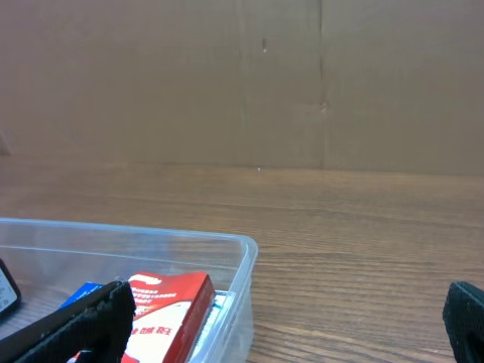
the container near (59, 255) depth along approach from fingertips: 20.5 centimetres
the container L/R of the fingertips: Left
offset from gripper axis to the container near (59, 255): 23.8 centimetres left and 14.3 centimetres down
